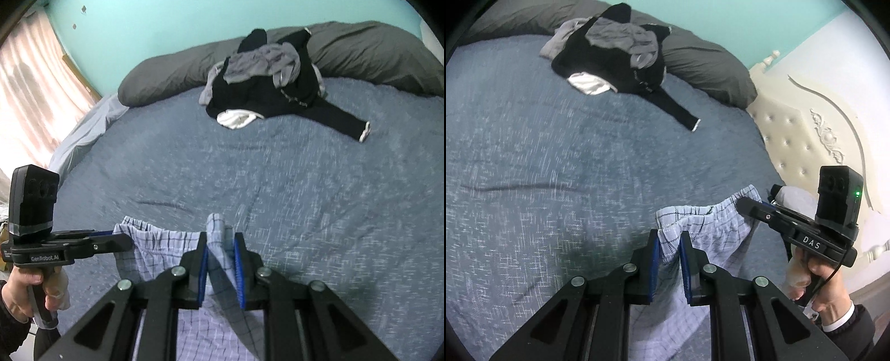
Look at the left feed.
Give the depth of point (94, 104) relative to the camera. 1502 mm.
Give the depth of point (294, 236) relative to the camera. 232 mm.
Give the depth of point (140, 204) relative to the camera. 388 mm.
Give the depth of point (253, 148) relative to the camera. 384 mm.
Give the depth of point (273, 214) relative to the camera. 267 mm.
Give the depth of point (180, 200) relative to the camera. 351 mm.
